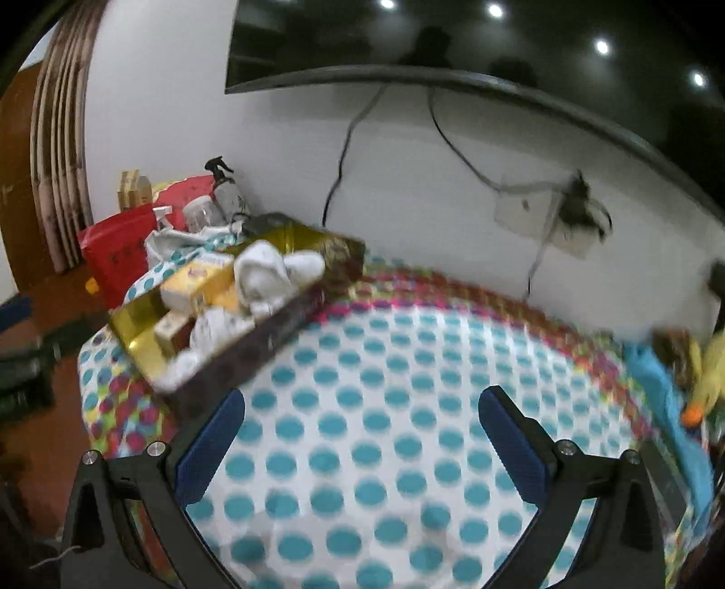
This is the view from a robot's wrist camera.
front-most of point (519,300), point (251,258): point (251,258)
3D distance between point (519,300) and point (254,380) (centimetres): 43
estimated depth of point (254,380) (centimetres): 25
point (489,508) camera depth (centimetres): 16
point (397,157) depth estimate (centimetres): 42
point (509,380) distance from viewpoint (centimetres): 28
